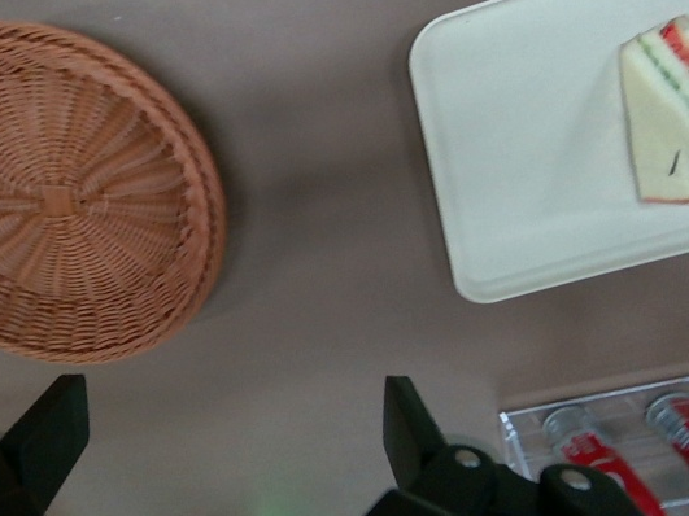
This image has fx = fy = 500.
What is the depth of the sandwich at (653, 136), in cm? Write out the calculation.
True size ≈ 14.7 cm
Edges: (653, 30), (653, 201)
Size in the image = 201 − 30 = 171 px
Distance from the camera = focal length × true size ÷ size in the image = 500 × 14.7 ÷ 171 = 43.0 cm
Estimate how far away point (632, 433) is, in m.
0.527
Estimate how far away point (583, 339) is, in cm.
50.4
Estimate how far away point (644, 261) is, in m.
0.464
